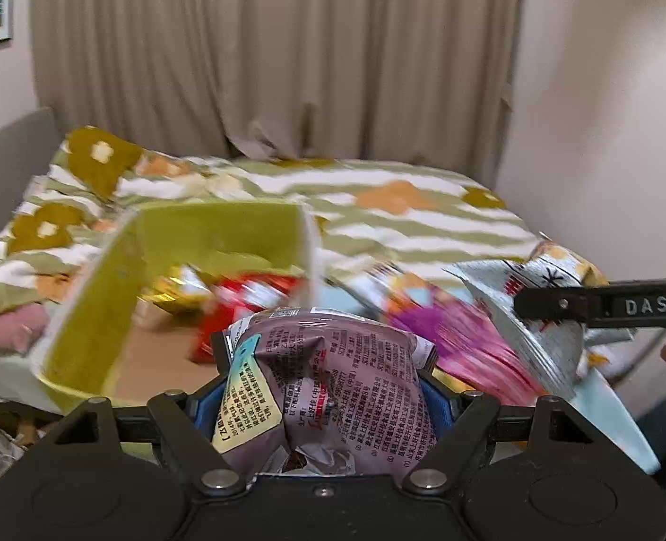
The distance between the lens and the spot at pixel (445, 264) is 35in.
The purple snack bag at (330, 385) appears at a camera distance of 4in.
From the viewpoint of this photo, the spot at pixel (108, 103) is 47in away.
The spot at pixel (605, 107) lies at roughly 29in from the camera.
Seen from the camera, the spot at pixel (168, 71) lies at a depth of 46in.
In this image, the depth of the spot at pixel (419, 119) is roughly 54in.
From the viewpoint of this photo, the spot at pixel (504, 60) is 45in away.
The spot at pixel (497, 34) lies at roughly 43in from the camera.
